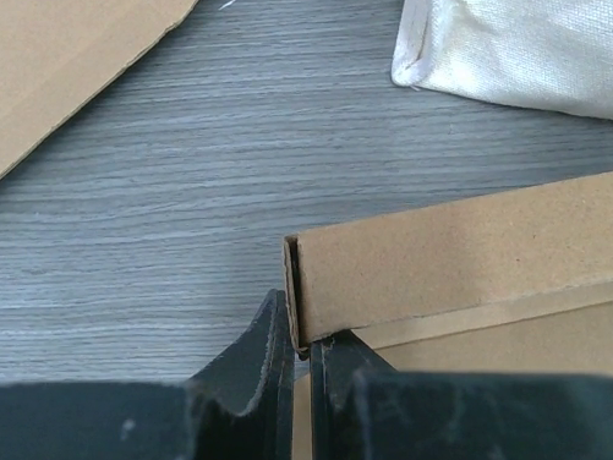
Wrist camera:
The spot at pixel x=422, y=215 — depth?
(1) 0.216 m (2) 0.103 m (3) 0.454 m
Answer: 2
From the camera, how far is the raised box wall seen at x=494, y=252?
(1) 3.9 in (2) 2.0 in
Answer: 1
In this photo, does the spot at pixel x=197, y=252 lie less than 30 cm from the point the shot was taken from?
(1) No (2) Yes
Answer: 2
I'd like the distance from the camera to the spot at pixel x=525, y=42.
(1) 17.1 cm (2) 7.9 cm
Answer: 1
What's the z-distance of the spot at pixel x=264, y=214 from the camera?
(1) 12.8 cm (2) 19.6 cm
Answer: 2
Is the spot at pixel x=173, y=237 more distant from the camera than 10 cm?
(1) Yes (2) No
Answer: 1
